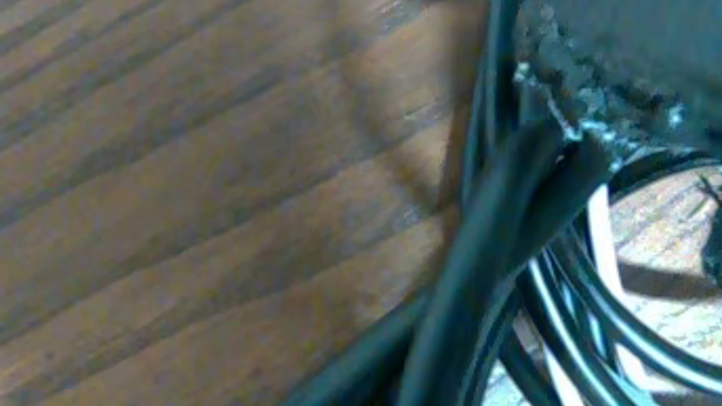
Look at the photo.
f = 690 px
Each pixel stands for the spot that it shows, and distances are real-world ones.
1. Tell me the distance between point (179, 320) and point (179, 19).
Approx. 2.1 inches.
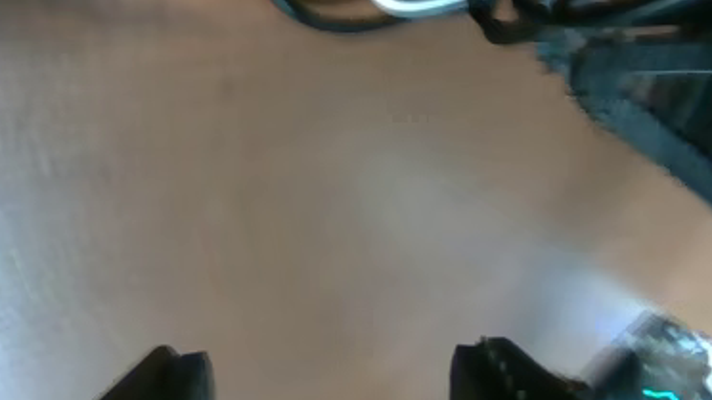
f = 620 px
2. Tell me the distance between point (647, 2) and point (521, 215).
Approx. 6.2 inches.
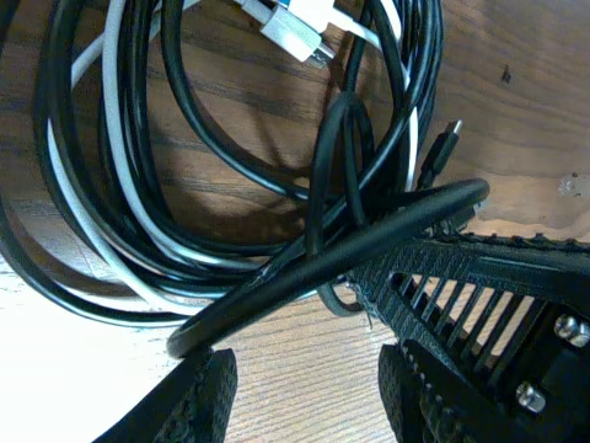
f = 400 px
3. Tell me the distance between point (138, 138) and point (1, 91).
Approx. 1.2 inches.
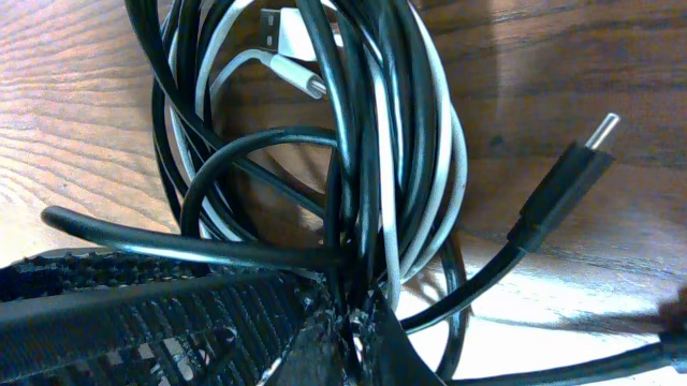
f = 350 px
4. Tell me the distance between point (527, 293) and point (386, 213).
Approx. 1.8 inches.
